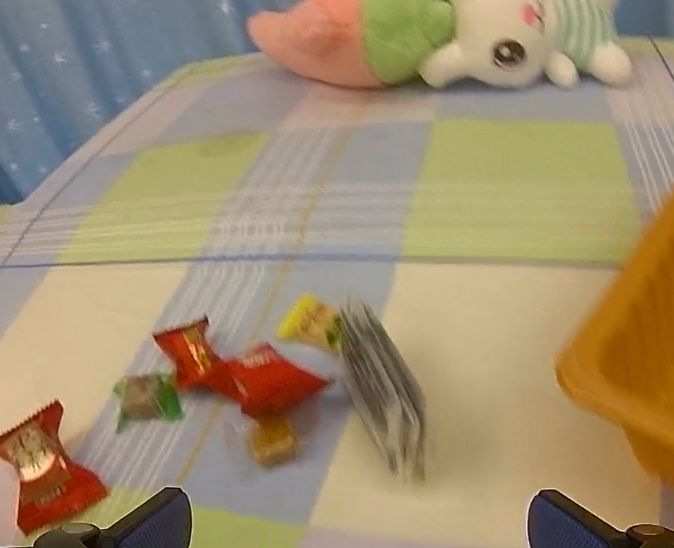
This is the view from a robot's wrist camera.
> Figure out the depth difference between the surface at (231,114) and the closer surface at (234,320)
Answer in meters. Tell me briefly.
It's 0.248 metres deeper.
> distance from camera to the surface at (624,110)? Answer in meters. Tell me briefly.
The surface at (624,110) sits about 0.447 metres away.
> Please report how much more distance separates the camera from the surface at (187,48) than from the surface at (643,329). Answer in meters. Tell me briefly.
by 0.640 metres
